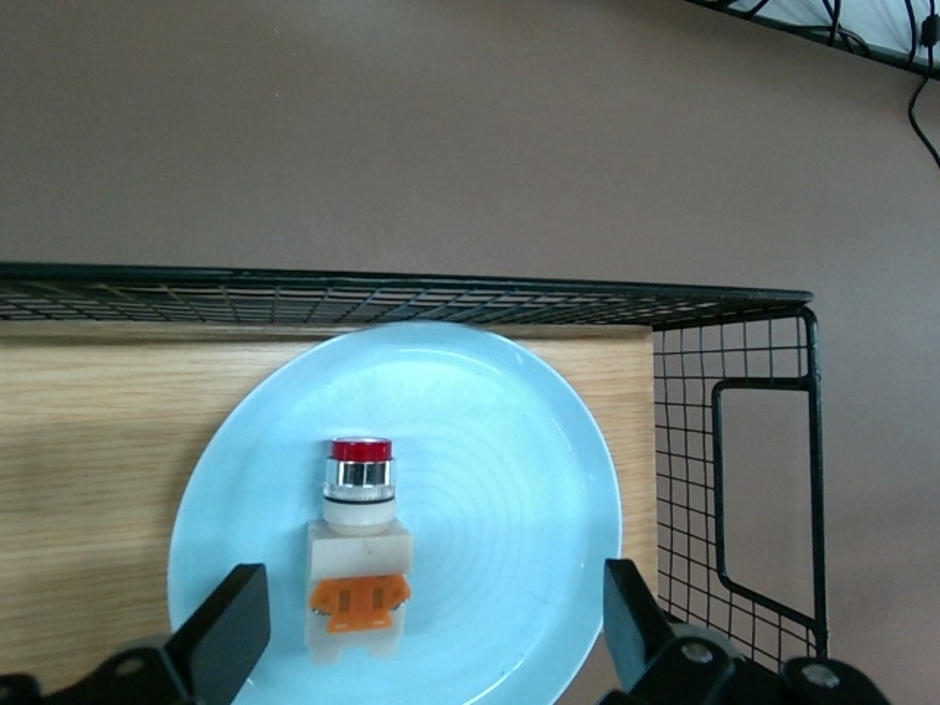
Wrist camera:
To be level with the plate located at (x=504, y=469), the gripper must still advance 90 millimeters.
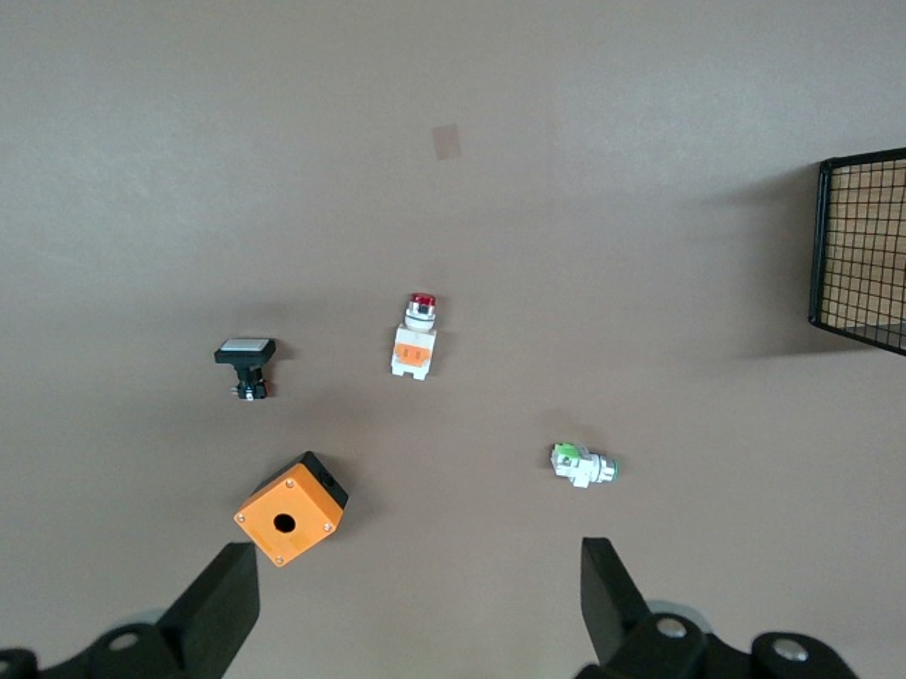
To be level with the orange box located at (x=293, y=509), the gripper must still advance 362 millimeters.
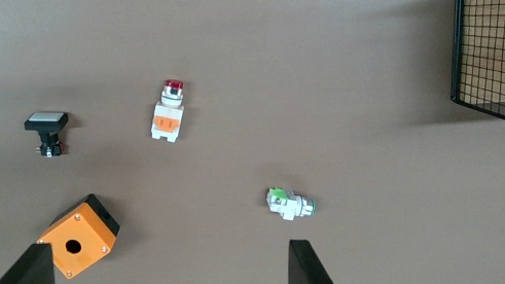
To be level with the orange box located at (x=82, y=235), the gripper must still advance 360 millimeters.
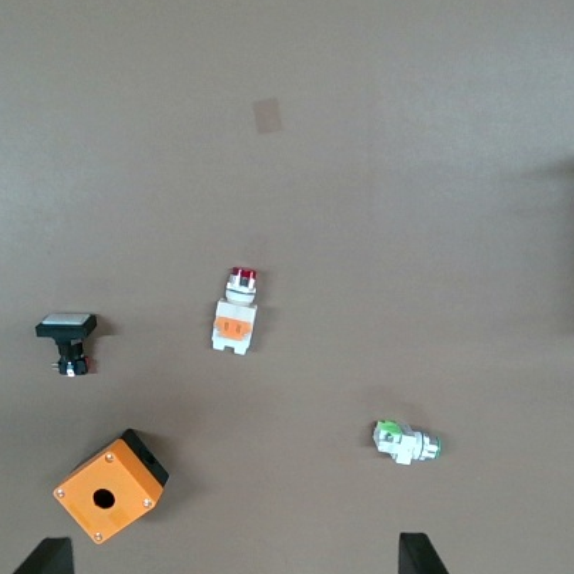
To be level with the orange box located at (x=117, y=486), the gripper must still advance 362 millimeters.
